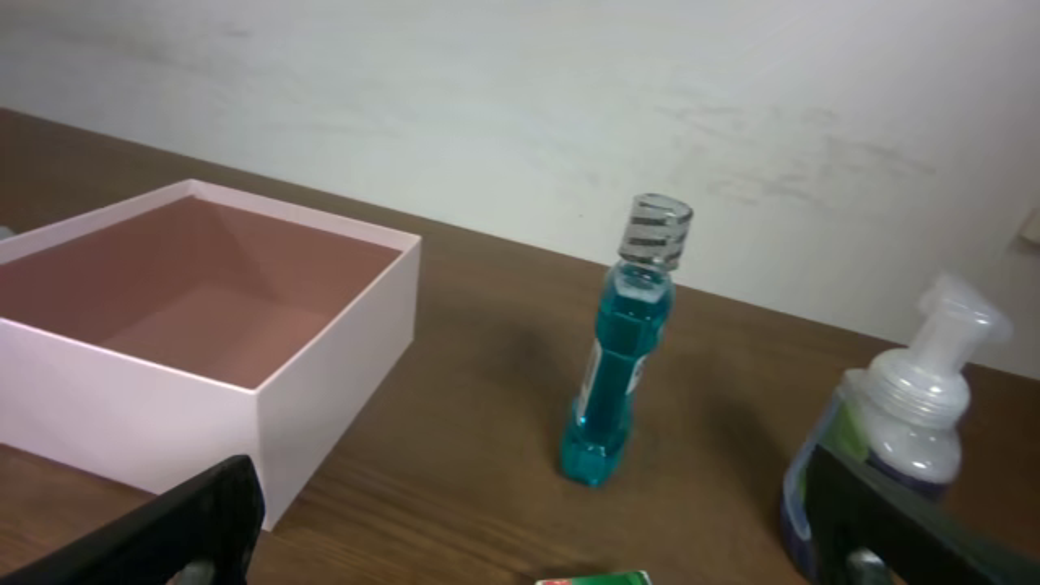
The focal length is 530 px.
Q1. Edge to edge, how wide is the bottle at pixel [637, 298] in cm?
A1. Somewhere near 3.2 centimetres.

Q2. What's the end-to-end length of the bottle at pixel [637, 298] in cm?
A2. About 17.5 centimetres.

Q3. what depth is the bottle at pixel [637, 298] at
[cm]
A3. 26.5 centimetres or so.

